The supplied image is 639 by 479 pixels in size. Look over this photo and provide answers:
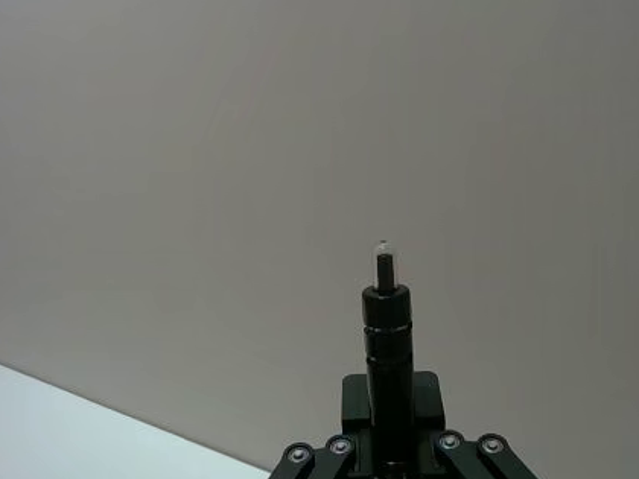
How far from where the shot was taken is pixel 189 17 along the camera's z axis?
1.299ft

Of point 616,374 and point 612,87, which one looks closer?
point 612,87

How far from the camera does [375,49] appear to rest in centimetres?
32.2

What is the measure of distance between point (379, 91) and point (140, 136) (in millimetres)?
217

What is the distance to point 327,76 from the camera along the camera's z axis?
0.35 metres

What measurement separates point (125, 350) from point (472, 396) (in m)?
0.35

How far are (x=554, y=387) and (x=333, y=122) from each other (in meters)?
0.20

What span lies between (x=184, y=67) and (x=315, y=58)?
11.2cm

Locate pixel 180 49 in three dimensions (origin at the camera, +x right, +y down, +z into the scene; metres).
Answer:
(-0.094, -0.129, 0.410)

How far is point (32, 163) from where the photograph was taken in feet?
1.87

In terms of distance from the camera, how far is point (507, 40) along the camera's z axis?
0.28 meters

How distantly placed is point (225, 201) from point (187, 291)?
100mm

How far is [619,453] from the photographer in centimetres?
31.5

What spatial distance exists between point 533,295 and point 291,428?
0.24 m

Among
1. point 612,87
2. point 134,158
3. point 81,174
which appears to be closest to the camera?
point 612,87

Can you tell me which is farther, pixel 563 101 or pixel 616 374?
pixel 616 374

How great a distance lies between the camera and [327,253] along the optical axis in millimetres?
392

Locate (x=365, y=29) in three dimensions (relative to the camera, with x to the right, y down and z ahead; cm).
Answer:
(2.5, -11.4, 32.1)

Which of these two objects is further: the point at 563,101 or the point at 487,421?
the point at 487,421

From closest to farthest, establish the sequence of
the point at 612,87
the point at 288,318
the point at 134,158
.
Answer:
the point at 612,87, the point at 288,318, the point at 134,158

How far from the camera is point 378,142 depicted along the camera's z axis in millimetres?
341

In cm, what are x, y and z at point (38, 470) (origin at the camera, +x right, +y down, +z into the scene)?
(-24.3, 20.2, 55.2)

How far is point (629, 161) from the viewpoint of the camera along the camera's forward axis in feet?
0.86
